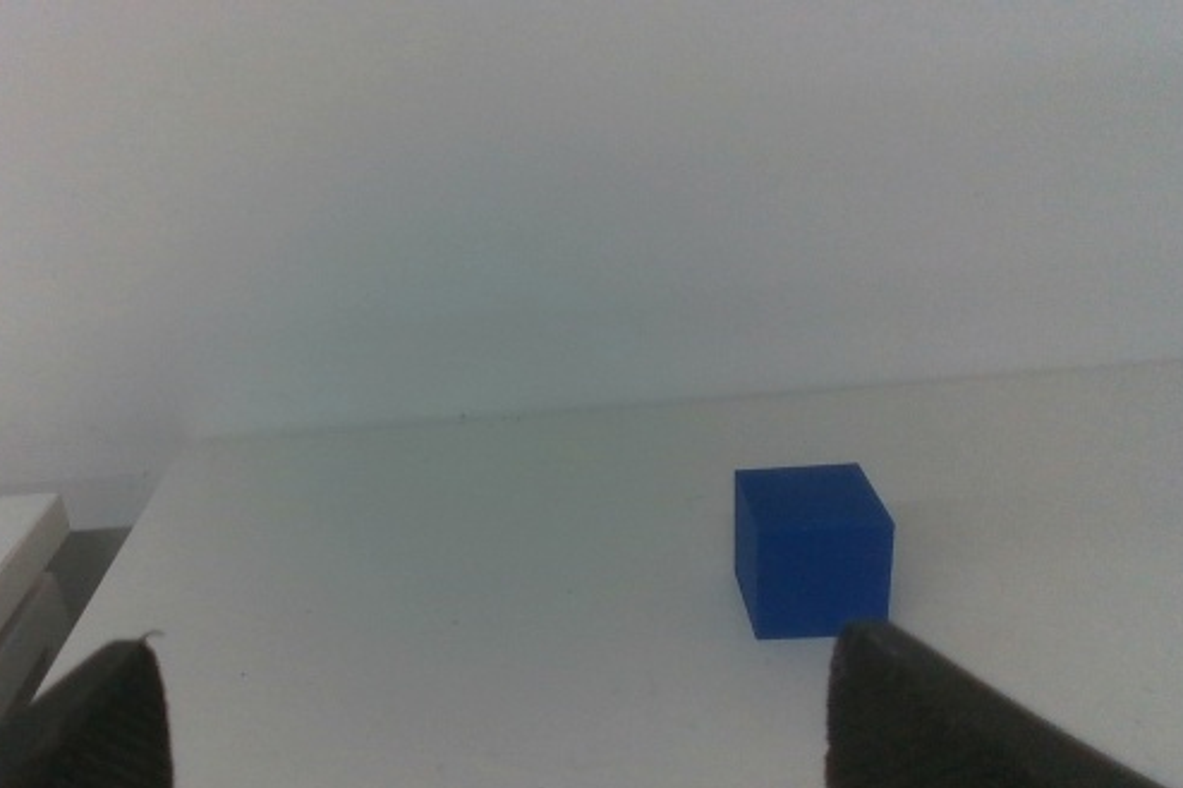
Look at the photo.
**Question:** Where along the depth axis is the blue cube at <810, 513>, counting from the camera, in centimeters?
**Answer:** 40.4 centimeters

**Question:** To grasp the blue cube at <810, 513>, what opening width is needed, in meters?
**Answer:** 0.056 meters

